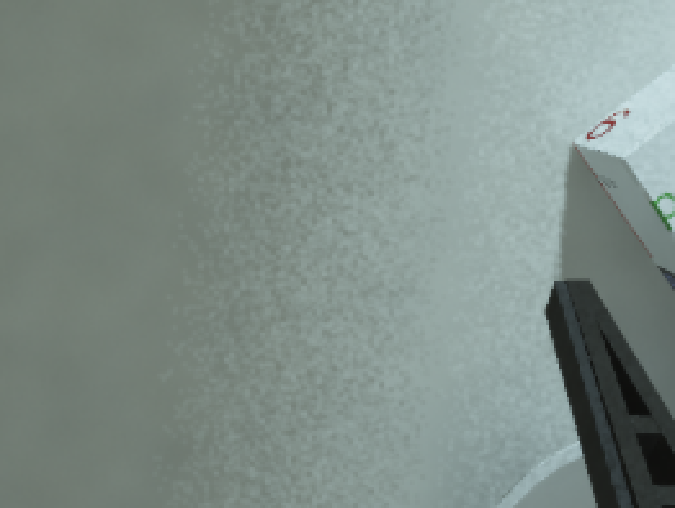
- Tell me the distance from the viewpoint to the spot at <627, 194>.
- Around 7.7 inches.
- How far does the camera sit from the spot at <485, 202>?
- It's 8.2 inches away.
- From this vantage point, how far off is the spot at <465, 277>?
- Roughly 8.3 inches from the viewpoint.
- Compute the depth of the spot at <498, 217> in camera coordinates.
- Depth: 8.2 inches.
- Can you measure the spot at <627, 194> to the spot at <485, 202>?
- Somewhere around 1.2 inches.
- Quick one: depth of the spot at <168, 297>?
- About 8.0 inches.
